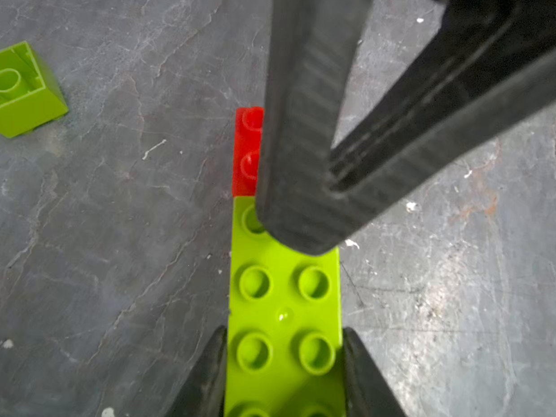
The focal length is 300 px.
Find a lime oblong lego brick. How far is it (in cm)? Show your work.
Location: (285, 371)
Opposite edges: (228, 323), (340, 323)
Apparent size = 340 − 228 = 112 px
Real size ≈ 3.0 cm
Depth = focal length × real size / apparent size = 300 × 3.0 / 112 = 8.0 cm
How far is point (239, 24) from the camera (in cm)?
19.6
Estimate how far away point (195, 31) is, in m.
0.19
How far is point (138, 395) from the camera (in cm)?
12.6
